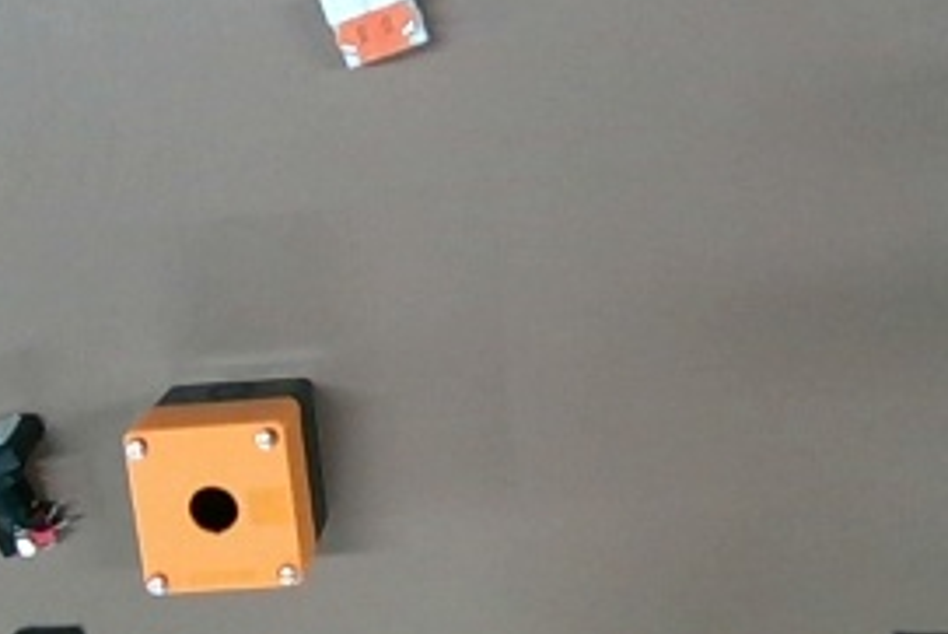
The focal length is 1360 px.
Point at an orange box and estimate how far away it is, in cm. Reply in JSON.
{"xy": [225, 460], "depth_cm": 59.3}
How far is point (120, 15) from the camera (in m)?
0.62
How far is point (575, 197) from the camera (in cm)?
63.4
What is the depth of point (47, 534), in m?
0.65
